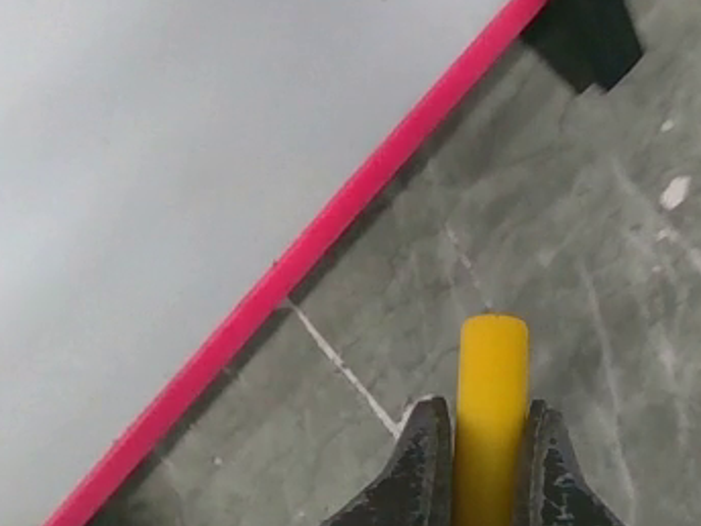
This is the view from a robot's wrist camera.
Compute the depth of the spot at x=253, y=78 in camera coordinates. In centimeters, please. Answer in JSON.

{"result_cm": 15.4}

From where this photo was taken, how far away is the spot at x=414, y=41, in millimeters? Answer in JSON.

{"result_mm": 162}

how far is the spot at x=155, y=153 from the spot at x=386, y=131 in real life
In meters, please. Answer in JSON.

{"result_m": 0.040}

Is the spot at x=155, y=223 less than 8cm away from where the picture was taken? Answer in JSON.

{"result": false}

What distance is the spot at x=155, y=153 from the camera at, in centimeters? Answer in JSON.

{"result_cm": 15.2}

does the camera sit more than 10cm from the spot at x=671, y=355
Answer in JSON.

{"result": true}

